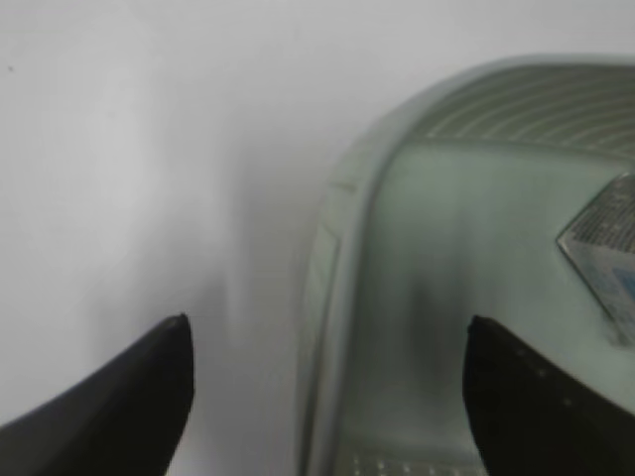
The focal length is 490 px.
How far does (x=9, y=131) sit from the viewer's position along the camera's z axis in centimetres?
15.5

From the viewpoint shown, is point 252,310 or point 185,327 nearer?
point 185,327

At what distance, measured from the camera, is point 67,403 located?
0.264 feet

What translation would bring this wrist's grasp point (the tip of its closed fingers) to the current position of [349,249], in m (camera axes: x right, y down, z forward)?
(0.009, -0.022, 0.057)

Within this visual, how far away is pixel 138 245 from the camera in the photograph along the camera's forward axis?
0.17 meters

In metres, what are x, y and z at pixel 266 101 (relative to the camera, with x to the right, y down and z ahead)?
(-0.018, -0.042, 0.171)

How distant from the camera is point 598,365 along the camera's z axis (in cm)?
20.1

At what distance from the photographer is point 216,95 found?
167 mm

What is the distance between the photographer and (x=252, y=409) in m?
0.19

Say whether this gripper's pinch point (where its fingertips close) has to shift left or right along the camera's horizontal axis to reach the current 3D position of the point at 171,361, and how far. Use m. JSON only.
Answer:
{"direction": "left", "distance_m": 0.033}

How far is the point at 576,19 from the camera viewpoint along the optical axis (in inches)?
7.27

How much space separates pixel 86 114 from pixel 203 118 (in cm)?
3.7

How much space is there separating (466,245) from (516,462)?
3.86 inches

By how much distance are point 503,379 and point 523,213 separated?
0.10m

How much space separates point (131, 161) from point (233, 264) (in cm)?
5.0

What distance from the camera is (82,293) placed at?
16.9 centimetres

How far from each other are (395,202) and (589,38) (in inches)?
3.89

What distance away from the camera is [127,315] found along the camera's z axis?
17.3 cm

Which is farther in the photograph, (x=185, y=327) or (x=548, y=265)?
(x=548, y=265)

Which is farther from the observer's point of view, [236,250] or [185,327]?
[236,250]

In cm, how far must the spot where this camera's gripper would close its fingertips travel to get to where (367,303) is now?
6.2

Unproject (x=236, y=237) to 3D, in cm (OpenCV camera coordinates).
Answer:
(-2.9, 0.6, 17.7)

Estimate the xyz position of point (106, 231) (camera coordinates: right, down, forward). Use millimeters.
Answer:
(-72, 3, 167)

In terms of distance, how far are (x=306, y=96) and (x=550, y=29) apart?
0.313 ft

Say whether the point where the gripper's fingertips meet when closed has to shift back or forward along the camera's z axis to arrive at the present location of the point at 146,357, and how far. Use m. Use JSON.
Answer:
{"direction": "back", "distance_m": 0.025}
